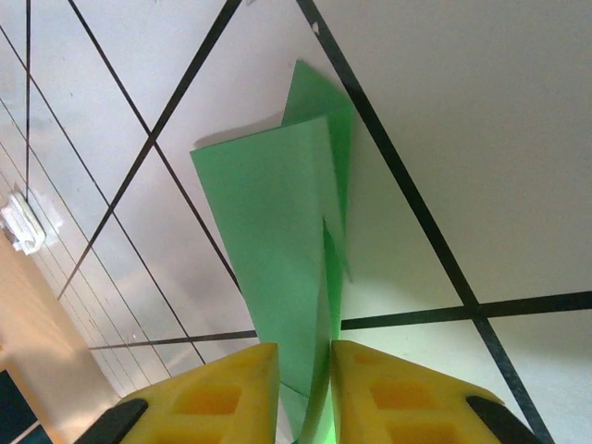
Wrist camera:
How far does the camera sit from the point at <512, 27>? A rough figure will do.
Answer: About 61 mm.
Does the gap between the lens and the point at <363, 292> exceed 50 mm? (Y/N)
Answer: Y.
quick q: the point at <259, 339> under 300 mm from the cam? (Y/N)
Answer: Y.
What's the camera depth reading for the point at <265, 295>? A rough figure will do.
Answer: About 144 mm.
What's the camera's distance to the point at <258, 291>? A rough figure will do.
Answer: About 147 mm.
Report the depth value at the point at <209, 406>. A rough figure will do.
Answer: About 72 mm.
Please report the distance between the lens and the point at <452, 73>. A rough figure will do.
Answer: About 70 mm.
